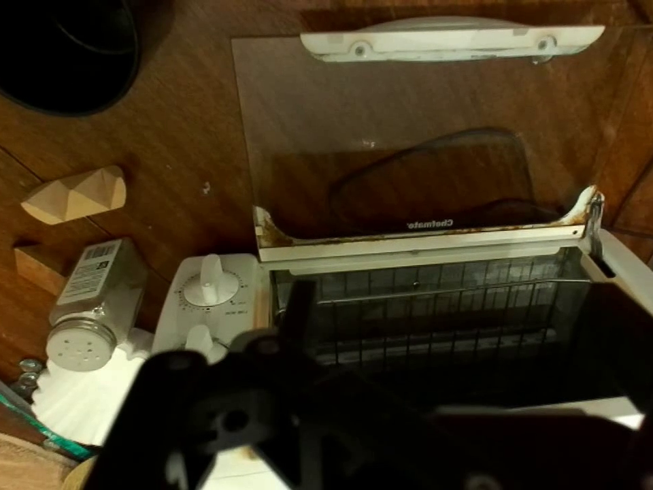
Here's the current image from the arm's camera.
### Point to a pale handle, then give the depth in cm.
(453, 42), 31.0 centimeters

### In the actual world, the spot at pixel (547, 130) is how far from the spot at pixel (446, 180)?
8.9 centimeters.

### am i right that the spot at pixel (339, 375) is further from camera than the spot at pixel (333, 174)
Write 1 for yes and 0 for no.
0

